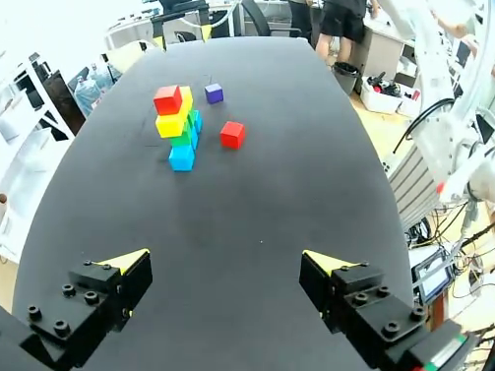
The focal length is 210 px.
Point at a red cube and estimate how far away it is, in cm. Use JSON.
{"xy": [233, 131], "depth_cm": 32.6}
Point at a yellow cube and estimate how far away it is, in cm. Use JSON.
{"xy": [170, 124], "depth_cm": 26.9}
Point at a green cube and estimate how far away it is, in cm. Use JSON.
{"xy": [183, 139], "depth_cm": 30.6}
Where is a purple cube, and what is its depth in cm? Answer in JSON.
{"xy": [214, 93], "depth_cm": 41.2}
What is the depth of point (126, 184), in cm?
32.5
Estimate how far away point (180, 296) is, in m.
0.22
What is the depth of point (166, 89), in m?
0.26
